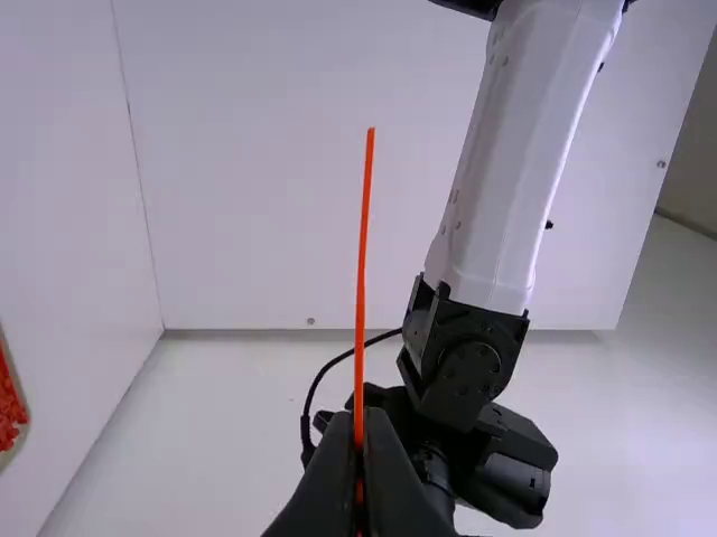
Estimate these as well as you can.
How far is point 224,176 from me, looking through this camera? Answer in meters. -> ~0.781 meters
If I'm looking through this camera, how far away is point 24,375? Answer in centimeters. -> ~47.5 centimeters
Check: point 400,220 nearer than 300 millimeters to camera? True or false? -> false
